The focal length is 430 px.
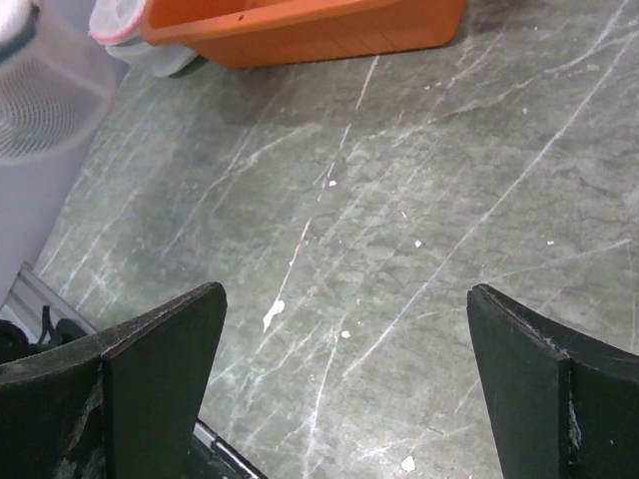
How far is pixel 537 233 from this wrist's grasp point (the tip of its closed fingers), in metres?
0.200

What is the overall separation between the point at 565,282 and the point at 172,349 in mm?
252

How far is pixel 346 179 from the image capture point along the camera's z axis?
0.402 metres

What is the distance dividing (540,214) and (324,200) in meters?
0.193

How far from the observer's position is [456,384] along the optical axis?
29.2 centimetres

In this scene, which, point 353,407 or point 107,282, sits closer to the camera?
point 353,407

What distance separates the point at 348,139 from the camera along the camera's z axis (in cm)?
41.6

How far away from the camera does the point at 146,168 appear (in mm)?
617

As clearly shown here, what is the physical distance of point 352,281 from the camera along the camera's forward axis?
36.7 cm

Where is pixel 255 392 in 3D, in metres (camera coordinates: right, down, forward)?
(-0.056, 0.137, 0.395)

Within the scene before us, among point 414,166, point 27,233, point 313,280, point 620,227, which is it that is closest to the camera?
point 620,227

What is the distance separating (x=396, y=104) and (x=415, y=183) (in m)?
0.086

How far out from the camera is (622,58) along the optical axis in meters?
0.285

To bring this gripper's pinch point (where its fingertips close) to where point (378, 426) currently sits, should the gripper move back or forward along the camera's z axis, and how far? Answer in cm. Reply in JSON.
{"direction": "forward", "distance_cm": 16.8}

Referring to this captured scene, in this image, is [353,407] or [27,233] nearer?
[353,407]

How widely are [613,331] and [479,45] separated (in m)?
0.254

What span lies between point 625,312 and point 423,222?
0.153m

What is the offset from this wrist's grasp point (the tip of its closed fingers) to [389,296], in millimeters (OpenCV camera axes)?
(47, 28, 193)

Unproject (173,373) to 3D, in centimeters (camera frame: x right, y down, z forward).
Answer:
(-3.6, 3.4, 11.3)

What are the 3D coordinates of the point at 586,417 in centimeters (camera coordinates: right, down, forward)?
(4.4, 2.9, 6.7)

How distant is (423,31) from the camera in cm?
35.7

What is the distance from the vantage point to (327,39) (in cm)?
40.4

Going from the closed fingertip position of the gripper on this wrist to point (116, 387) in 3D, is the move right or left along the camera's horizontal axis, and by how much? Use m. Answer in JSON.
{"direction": "left", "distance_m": 0.049}

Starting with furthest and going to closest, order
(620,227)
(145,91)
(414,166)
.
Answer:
1. (145,91)
2. (414,166)
3. (620,227)

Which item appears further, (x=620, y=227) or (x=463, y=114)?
(x=463, y=114)

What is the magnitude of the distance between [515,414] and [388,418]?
234mm

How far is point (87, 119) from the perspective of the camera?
42.4 cm
